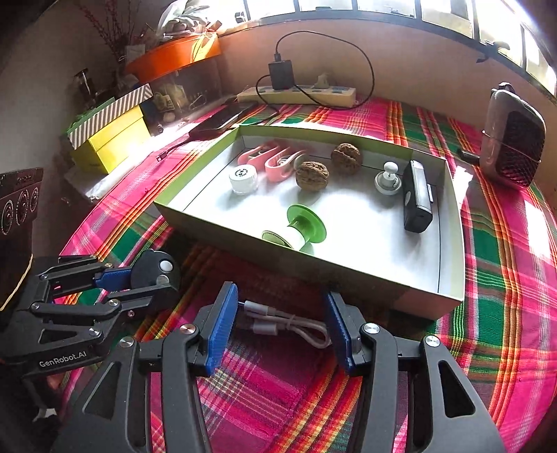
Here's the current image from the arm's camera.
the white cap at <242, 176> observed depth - 193 mm
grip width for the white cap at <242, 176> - 25 mm
